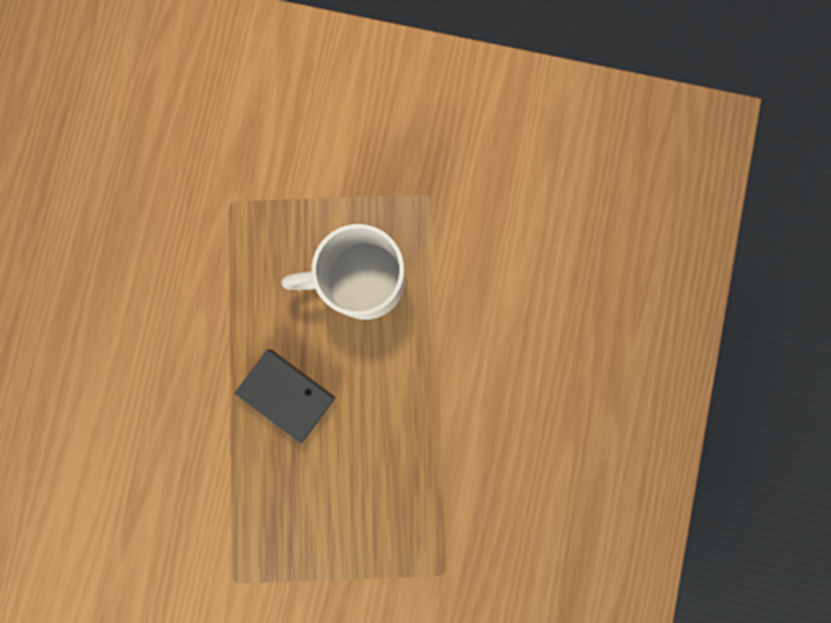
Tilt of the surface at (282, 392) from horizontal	0 deg
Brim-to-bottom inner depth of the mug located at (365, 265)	0.062 m
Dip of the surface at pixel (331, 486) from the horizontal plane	0 deg
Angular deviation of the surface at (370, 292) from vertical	90 deg
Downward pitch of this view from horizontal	86 deg
